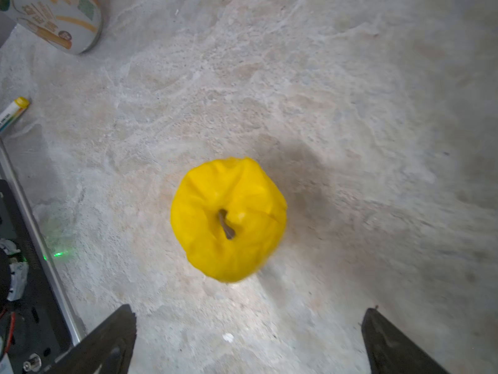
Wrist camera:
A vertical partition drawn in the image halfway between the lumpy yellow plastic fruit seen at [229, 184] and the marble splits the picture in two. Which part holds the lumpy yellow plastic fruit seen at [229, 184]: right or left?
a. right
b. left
b

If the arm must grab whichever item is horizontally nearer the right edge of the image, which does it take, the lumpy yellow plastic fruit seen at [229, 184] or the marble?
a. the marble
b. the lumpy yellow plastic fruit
a

